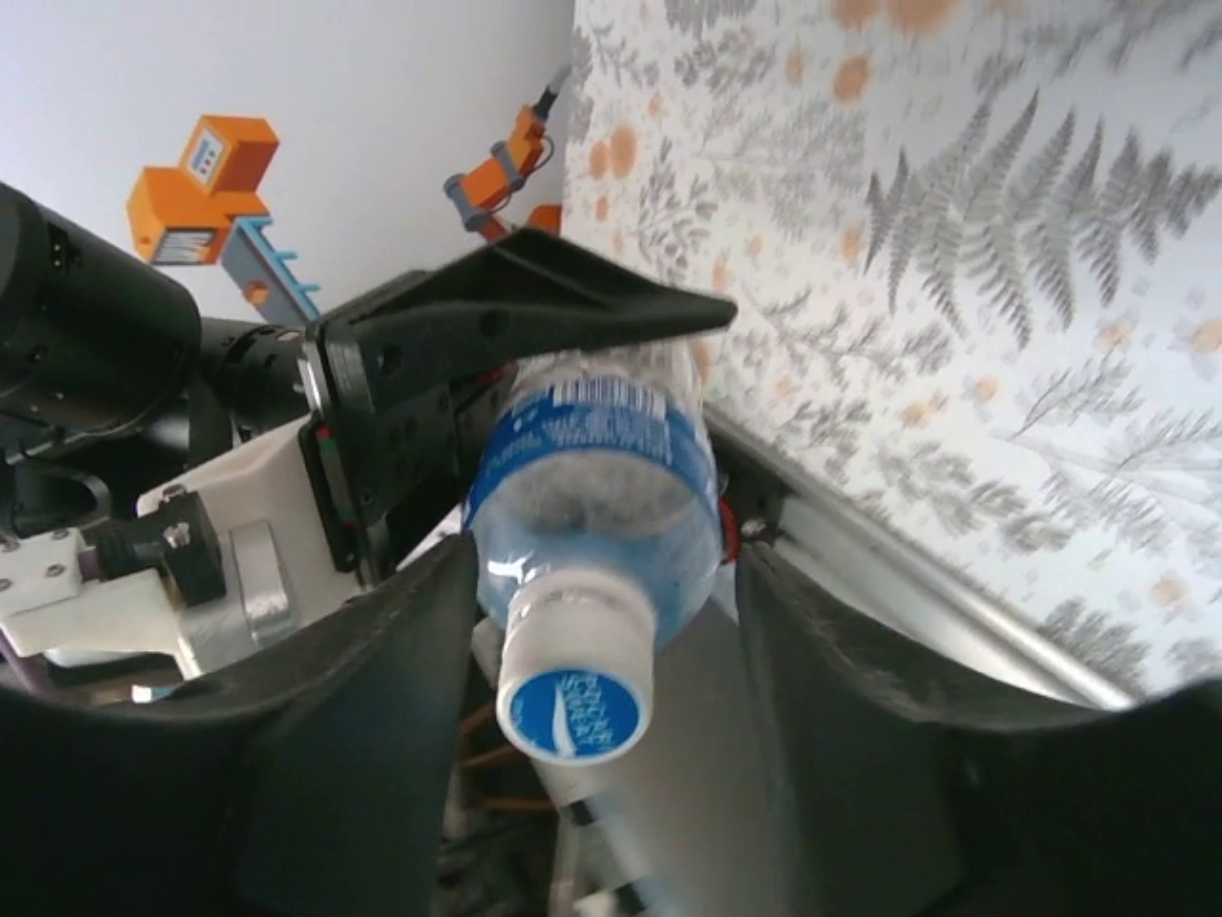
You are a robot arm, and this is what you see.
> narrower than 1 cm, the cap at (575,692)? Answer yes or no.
no
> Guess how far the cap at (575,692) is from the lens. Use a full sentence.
In camera coordinates, the cap at (575,692) has a depth of 13.8 cm.
